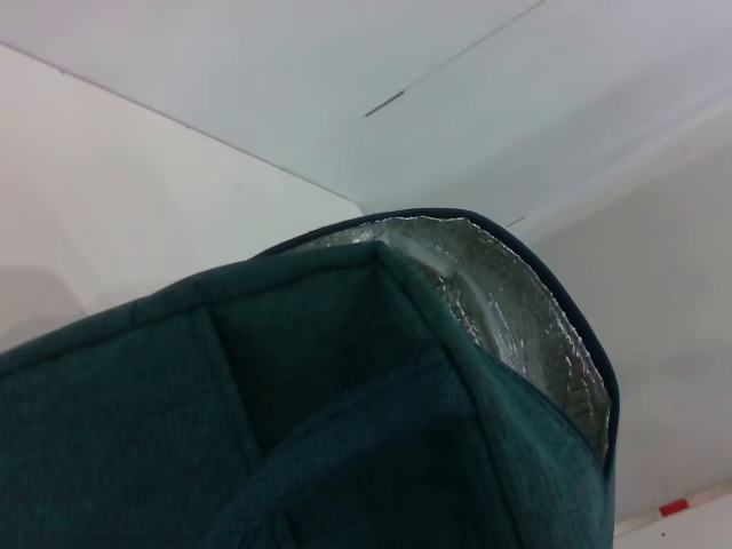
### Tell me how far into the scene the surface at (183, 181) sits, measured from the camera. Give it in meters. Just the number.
0.512

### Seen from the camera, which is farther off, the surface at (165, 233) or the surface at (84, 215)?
surface at (165, 233)

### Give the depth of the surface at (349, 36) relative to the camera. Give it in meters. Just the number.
0.522

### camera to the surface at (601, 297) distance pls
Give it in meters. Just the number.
1.443

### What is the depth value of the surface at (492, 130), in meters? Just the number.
0.810

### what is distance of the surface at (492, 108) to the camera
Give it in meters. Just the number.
0.748

